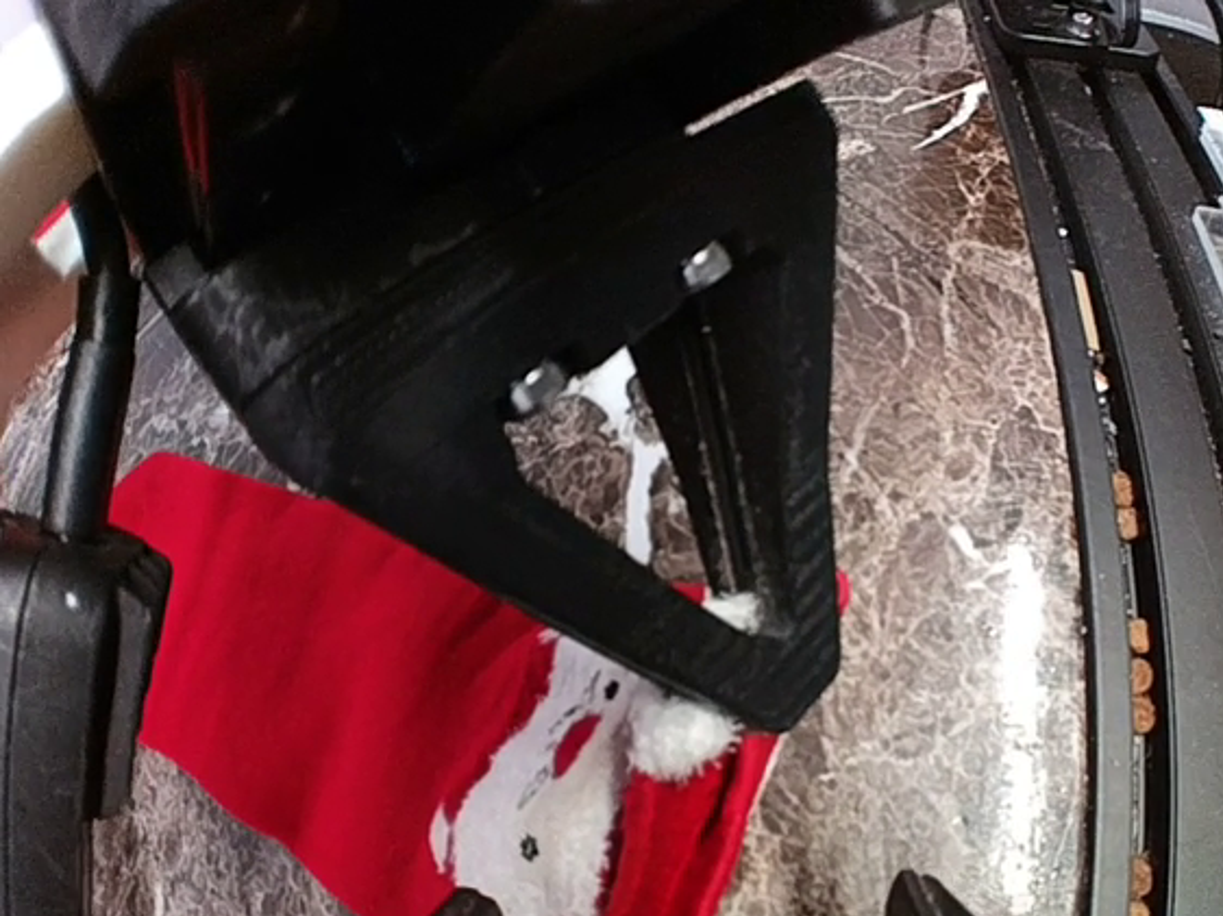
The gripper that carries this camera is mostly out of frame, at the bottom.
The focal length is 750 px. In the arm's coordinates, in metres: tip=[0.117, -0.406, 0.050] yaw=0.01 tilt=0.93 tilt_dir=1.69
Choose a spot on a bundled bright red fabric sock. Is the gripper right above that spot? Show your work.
Bundled bright red fabric sock: at (375, 712)
Going straight down, the gripper lands at: (694, 914)
Error right in the picture ≈ -0.072 m
Error up in the picture ≈ 0.038 m
Picture right, in the arm's axes = (cos(yaw), sin(yaw)) = (cos(0.01), sin(0.01)) = (1.000, 0.010)
Picture up, in the arm's axes = (-sin(yaw), cos(yaw)) = (-0.010, 1.000)
Move = error right × picture right + error up × picture up = -0.072 × (1.000, 0.010) + 0.038 × (-0.010, 1.000) = (-0.072, 0.037) m
Goal = tip + move = (0.117, -0.406) + (-0.072, 0.037) = (0.045, -0.369) m
Length of the move = √((-0.072)² + 0.037²) = 0.081 m
Lined up (within 0.02 m)? 0.081 ≥ 0.02, so no
